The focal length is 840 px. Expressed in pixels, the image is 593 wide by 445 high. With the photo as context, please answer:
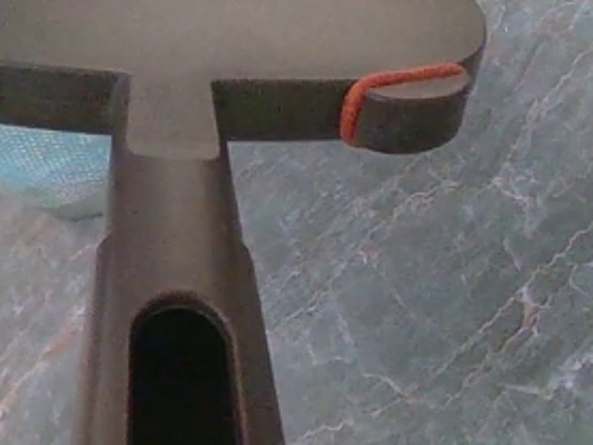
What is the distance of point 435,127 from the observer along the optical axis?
0.550 ft

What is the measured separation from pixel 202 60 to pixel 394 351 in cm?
16.8

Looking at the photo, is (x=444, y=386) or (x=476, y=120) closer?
(x=444, y=386)

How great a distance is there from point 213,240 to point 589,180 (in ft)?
0.653

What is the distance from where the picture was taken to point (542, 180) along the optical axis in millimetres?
290

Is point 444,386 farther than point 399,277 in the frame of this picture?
No

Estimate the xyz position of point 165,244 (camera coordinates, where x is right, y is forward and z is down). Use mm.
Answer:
(-17, 107, 3)

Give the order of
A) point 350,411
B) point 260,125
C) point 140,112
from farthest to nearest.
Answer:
point 350,411
point 260,125
point 140,112

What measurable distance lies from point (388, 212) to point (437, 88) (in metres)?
0.161

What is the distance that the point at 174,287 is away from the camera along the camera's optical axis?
0.327 ft

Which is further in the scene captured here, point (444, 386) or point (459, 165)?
point (459, 165)

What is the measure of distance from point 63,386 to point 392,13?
294mm

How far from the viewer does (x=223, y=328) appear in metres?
0.098

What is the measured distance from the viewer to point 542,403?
257mm

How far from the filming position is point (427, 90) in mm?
165

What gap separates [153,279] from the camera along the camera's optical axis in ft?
0.331

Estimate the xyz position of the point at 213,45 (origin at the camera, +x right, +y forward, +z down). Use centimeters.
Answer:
(-1.6, 16.2, -3.4)

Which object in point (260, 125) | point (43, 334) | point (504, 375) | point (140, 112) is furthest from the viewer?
point (43, 334)

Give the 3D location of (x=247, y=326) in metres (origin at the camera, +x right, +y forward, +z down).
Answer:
(-0.006, 0.100, 0.012)

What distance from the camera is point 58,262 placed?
460 millimetres

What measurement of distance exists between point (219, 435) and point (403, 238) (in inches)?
9.20

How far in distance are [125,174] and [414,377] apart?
0.187 meters

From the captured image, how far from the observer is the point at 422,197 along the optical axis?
0.319 m
